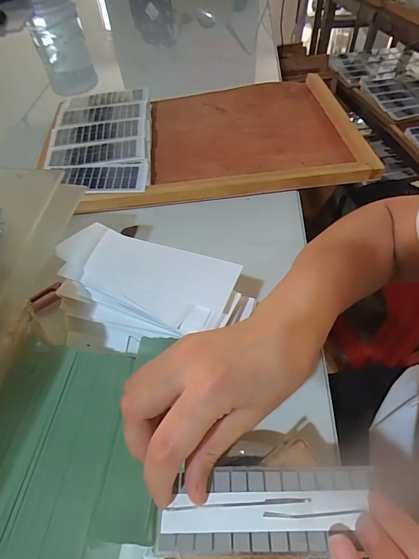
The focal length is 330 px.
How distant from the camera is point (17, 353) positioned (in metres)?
0.261

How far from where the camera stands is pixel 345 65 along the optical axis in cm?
142.2

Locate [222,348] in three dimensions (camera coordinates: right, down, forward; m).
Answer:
(0.008, 0.041, 0.199)

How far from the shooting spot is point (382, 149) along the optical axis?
151.3cm

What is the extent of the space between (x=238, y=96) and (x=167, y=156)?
205mm

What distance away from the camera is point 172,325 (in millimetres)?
263

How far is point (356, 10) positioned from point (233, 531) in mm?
1734

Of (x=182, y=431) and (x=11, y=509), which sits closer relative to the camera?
(x=182, y=431)

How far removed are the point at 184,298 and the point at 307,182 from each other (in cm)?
27.3

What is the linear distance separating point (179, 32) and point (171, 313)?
131.6cm

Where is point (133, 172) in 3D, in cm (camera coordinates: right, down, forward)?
(-10.1, -14.3, 44.4)

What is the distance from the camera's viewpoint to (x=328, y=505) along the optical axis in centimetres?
19.8

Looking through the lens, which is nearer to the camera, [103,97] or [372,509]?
[372,509]

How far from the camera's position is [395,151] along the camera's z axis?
1.475 metres

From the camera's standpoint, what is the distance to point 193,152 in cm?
51.1

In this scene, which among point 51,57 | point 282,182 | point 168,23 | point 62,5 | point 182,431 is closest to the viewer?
point 182,431

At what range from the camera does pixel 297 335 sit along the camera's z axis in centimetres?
22.2

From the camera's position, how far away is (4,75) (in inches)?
58.39

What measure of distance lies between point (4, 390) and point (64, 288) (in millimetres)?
102

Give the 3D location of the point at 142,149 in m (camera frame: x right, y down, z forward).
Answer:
(-0.095, -0.183, 0.469)

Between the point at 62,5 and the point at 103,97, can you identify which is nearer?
the point at 103,97

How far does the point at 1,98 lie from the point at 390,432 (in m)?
2.001

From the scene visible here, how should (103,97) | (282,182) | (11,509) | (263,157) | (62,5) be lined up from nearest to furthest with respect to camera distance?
1. (11,509)
2. (282,182)
3. (263,157)
4. (103,97)
5. (62,5)
